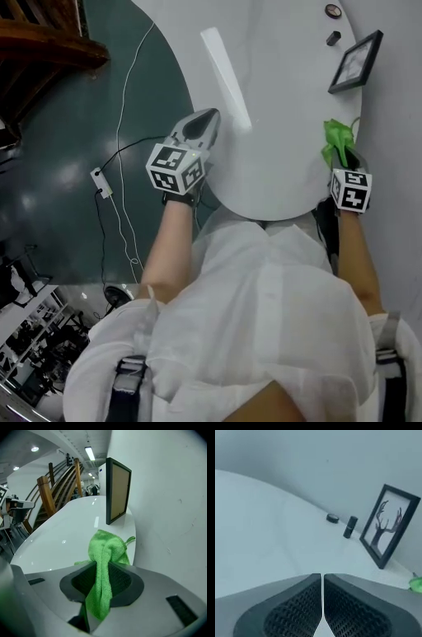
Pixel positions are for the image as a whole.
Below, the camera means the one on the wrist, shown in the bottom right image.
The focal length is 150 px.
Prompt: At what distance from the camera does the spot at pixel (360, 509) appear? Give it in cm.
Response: 56.8 centimetres

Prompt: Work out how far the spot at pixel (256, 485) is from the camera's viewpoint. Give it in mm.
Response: 684 millimetres

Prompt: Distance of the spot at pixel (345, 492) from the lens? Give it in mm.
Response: 597 millimetres

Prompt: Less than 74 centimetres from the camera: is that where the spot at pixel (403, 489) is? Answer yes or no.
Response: Yes

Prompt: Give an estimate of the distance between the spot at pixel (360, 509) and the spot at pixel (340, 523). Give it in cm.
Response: 9.7 centimetres

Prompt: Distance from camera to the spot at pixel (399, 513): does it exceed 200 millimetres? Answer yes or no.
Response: Yes

